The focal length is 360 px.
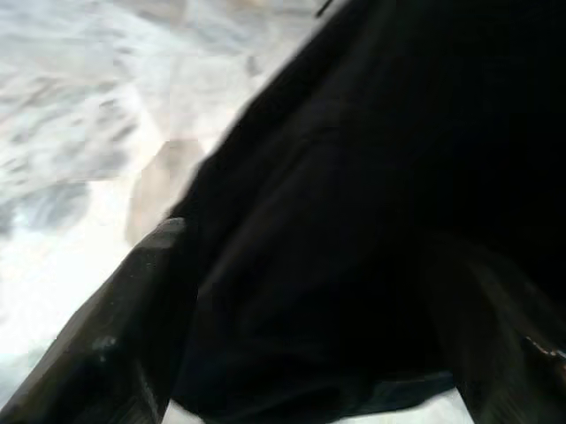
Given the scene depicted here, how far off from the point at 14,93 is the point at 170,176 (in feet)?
1.263

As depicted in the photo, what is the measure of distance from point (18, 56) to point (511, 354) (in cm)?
110.2

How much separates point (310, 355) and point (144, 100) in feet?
3.185

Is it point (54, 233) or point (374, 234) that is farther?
point (54, 233)

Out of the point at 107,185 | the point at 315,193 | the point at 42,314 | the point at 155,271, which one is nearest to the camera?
the point at 155,271

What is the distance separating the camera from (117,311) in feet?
0.191

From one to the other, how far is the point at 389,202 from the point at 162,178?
2.747ft

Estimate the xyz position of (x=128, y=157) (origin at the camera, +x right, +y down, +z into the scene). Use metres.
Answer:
(-0.372, -0.131, 0.842)

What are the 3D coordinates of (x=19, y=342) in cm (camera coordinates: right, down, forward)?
(-45.5, 22.0, 60.6)

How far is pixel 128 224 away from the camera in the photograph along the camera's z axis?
773 mm

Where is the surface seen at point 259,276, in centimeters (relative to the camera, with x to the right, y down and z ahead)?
(-0.7, 1.7, 9.7)

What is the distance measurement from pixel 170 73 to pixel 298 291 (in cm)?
105.3

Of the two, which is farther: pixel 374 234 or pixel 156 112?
pixel 156 112

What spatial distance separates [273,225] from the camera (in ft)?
0.304

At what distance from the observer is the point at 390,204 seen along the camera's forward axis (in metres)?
0.082

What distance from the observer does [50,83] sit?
33.25 inches

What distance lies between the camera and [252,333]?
0.334 feet

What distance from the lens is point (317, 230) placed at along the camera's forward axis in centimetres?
8.7

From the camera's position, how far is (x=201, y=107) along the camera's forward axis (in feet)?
3.269

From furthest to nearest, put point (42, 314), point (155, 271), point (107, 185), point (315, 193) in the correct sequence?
point (107, 185)
point (42, 314)
point (315, 193)
point (155, 271)

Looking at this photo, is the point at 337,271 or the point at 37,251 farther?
the point at 37,251

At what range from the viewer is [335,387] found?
4.06 inches
